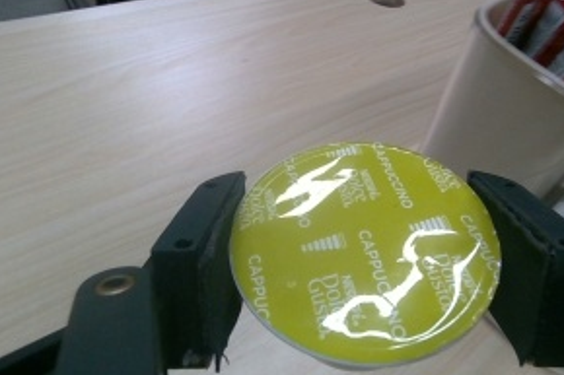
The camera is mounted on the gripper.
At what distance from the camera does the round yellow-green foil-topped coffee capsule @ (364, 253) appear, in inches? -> ~3.1in
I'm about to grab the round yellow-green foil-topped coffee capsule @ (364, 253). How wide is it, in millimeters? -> ~50mm
